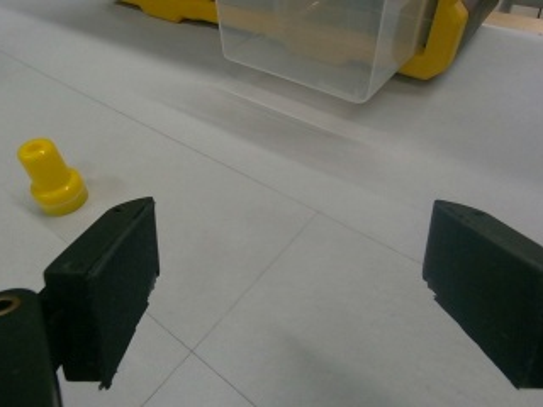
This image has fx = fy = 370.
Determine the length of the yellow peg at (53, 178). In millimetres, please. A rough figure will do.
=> 41 mm
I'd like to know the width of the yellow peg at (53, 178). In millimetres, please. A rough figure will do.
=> 21 mm
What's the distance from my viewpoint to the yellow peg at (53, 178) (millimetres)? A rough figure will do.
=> 188 mm
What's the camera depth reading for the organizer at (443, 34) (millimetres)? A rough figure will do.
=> 238 mm
